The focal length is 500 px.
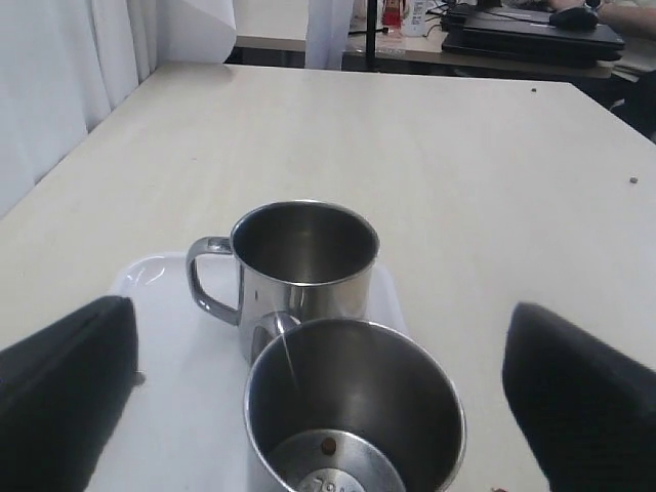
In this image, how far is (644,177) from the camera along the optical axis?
1.812 ft

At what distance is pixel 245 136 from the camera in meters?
0.593

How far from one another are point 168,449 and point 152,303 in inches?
4.43

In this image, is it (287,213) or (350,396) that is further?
(287,213)

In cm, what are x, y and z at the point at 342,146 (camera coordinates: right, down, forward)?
(2.0, -8.9, 58.7)

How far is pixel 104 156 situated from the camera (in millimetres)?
530

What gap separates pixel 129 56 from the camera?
0.679 meters

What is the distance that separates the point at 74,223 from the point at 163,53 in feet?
1.574

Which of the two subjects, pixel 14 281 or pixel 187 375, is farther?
pixel 14 281

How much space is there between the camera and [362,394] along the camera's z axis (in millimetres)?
241

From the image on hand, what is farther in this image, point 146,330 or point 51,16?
point 51,16

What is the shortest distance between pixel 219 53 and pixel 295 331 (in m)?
0.696

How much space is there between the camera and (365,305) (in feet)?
0.949

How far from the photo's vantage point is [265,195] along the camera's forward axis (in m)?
0.481

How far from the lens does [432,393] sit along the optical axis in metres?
0.208

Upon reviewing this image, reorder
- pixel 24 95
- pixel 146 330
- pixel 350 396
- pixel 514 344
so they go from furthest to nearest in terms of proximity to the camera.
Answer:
1. pixel 24 95
2. pixel 146 330
3. pixel 350 396
4. pixel 514 344

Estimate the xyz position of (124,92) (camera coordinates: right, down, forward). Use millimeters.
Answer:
(-267, -172, 674)

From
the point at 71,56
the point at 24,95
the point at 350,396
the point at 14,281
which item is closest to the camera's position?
the point at 350,396

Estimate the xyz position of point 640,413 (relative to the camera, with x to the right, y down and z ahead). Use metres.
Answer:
(0.046, 0.028, 0.074)

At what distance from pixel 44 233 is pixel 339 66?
2.569ft

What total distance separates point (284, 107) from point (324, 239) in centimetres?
42.1

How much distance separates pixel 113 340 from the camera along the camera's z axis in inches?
4.22

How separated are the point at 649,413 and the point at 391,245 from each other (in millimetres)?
350
